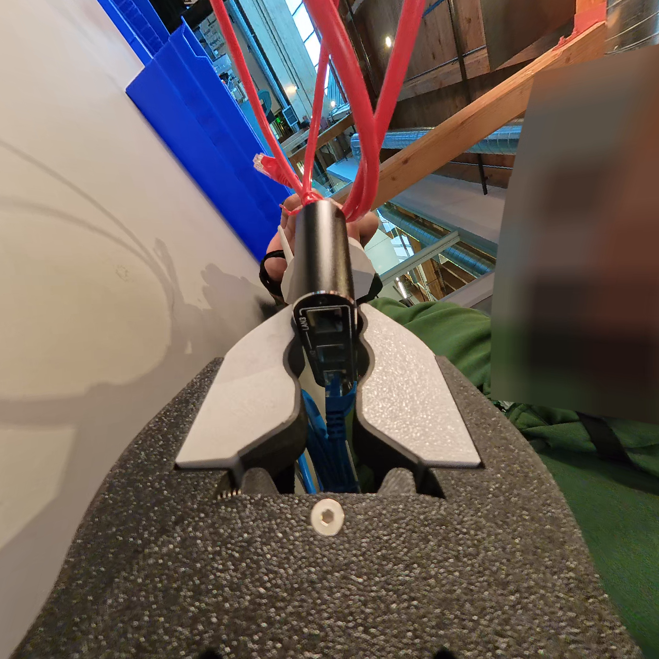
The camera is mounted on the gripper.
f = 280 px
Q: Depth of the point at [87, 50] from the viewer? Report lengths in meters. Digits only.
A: 0.288
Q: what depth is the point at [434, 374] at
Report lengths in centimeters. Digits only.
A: 8.6
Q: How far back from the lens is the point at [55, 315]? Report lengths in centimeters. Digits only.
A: 11.5
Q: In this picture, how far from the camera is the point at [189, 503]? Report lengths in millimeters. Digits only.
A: 55
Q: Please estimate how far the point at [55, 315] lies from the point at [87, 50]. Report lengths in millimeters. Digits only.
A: 360
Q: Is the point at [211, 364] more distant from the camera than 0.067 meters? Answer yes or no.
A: yes
